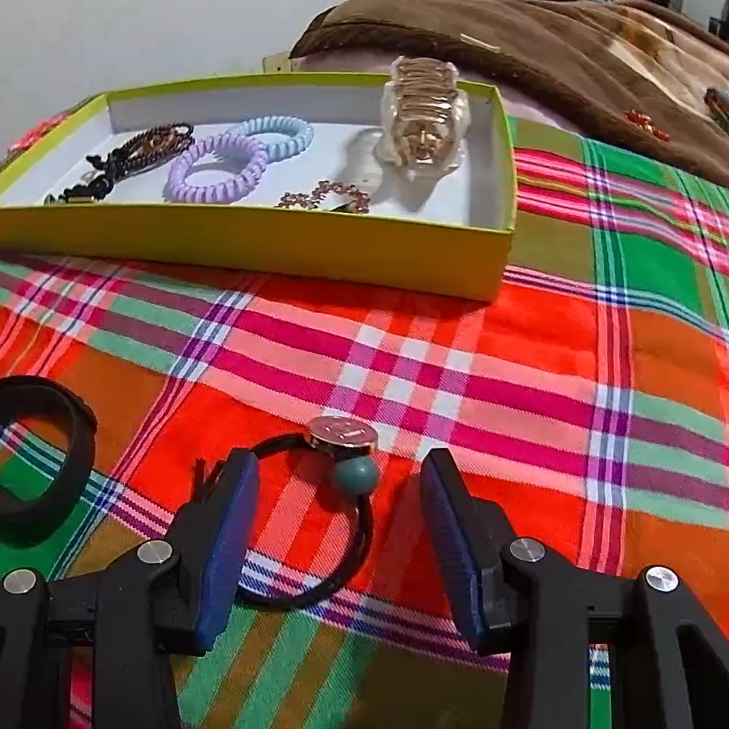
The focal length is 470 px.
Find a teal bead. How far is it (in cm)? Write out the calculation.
Location: (354, 477)
Opposite edges: (334, 484), (378, 471)
Size in pixels = √((378 − 334)² + (484 − 471)²) = 46 px
Actual size ≈ 1.2 cm
Depth = focal length × actual size ÷ size in pixels = 470 × 1.2 ÷ 46 = 12.3 cm
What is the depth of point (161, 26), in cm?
77.6
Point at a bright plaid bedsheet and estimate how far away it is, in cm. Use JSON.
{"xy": [644, 402], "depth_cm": 13.1}
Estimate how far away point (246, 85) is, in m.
0.26
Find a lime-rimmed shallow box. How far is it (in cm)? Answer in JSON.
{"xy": [442, 238], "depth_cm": 14.8}
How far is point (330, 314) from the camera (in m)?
0.17
